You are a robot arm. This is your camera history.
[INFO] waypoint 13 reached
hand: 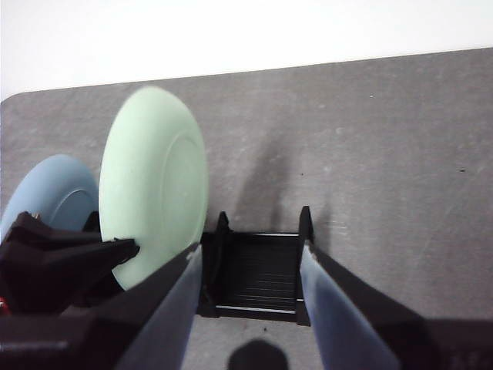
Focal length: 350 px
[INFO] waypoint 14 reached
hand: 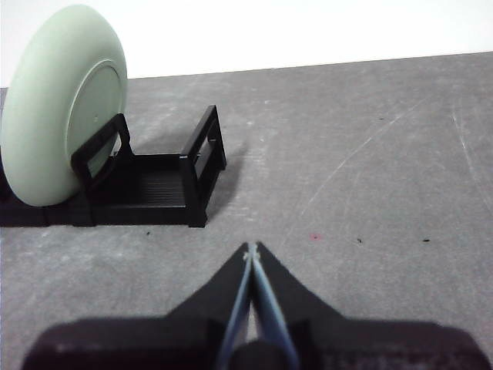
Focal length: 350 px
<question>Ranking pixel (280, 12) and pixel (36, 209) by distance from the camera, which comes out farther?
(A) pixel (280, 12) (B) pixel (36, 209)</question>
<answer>A</answer>
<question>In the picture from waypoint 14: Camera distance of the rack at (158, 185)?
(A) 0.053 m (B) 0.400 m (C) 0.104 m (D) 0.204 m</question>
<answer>B</answer>
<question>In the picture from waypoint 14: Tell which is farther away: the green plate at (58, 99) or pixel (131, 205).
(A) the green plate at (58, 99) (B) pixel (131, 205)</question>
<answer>B</answer>
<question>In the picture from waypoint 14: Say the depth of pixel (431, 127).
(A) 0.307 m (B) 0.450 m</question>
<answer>B</answer>
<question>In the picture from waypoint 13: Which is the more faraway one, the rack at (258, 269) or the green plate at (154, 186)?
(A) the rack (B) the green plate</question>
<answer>A</answer>
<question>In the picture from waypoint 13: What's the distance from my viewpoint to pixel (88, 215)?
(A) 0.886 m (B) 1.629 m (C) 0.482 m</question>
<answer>C</answer>
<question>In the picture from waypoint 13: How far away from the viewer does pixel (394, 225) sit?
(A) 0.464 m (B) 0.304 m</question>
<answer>A</answer>
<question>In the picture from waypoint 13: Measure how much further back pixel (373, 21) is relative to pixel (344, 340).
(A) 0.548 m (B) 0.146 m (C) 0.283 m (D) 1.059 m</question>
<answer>A</answer>
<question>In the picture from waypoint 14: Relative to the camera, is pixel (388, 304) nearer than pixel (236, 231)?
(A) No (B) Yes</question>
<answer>B</answer>
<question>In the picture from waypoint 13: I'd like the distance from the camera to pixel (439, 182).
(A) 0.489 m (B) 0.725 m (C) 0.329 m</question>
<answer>A</answer>
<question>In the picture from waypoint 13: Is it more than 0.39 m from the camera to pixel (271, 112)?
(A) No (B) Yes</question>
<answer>B</answer>
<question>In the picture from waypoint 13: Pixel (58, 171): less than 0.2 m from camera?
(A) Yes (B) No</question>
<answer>B</answer>
